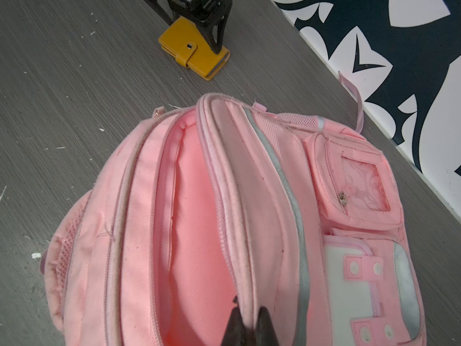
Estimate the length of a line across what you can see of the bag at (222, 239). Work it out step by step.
True span ≈ 41.4 cm
Edge pixels: (51, 239), (406, 239)
Span in the image = 406 - 51 = 355 px
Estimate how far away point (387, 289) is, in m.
0.244
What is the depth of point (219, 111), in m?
0.146
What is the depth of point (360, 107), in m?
0.460
